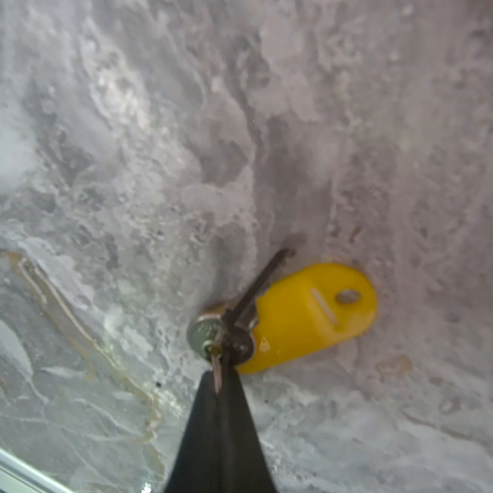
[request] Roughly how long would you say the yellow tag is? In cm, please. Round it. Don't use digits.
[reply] three centimetres
